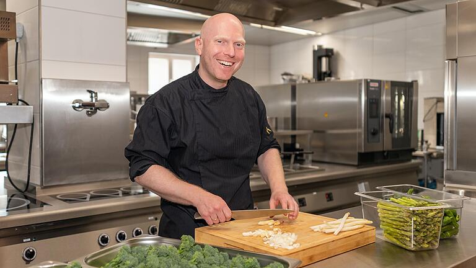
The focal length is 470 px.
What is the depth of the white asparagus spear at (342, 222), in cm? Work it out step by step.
Opposite edges: (348, 212), (335, 235)
Real size ≈ 8.0 cm
Apparent size = √((348 - 335)² + (235 - 212)²) = 26 px
Depth = focal length × real size / apparent size = 470 × 8.0 / 26 = 144.6 cm
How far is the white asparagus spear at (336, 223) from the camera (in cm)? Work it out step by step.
Opposite edges: (310, 228), (365, 219)
Real size ≈ 17.8 cm
Apparent size = √((365 - 310)² + (228 - 219)²) = 56 px
Depth = focal length × real size / apparent size = 470 × 17.8 / 56 = 149.4 cm
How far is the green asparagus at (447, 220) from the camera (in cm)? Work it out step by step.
Opposite edges: (411, 187), (449, 238)
Real size ≈ 20.3 cm
Apparent size = √((449 - 411)² + (238 - 187)²) = 64 px
Depth = focal length × real size / apparent size = 470 × 20.3 / 64 = 149.1 cm
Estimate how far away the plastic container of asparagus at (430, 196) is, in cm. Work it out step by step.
Opposite edges: (376, 187), (462, 208)
Real size ≈ 29.0 cm
Apparent size = √((462 - 376)² + (208 - 187)²) = 89 px
Depth = focal length × real size / apparent size = 470 × 29.0 / 89 = 153.1 cm
